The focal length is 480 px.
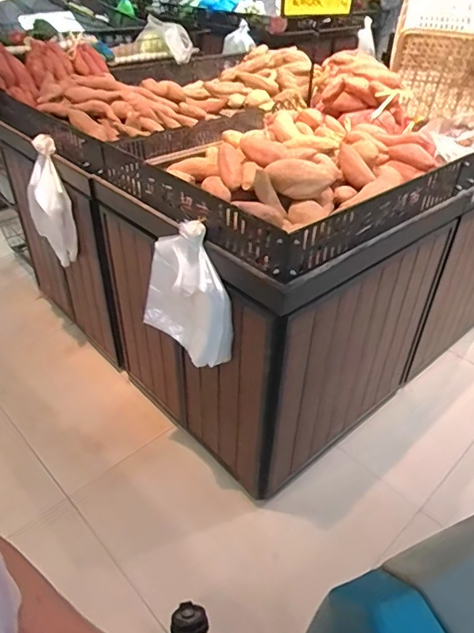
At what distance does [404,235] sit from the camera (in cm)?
126.5

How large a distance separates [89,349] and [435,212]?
1394 millimetres

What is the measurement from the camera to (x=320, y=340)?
1.376 metres

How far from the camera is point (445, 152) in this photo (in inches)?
59.11

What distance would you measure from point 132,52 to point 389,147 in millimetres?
1431

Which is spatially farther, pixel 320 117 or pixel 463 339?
pixel 463 339

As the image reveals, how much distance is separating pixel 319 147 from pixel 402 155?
28.3cm

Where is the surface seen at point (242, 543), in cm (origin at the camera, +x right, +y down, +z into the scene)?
(1.5, 66.1, 139.2)

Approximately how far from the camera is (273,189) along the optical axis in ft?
4.018

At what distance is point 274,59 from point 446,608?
2.552 m

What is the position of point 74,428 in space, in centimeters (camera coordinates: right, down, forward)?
(-57.5, 39.5, 169.2)

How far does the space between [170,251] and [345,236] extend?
0.433m

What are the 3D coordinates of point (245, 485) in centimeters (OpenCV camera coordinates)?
(2.8, 53.6, 151.8)

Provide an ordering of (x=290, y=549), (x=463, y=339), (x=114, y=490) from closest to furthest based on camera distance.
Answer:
(x=290, y=549)
(x=114, y=490)
(x=463, y=339)

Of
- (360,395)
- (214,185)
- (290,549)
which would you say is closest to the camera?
(214,185)

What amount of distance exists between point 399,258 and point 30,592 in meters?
1.232

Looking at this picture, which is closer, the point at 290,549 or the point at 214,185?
the point at 214,185

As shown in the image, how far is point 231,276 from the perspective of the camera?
1.091m

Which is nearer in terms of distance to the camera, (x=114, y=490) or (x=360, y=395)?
(x=114, y=490)

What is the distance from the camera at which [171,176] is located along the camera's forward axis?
1.160 meters

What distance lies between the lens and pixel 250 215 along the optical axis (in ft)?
3.461

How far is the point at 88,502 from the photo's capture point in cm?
148.3

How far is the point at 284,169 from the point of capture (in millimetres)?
1182
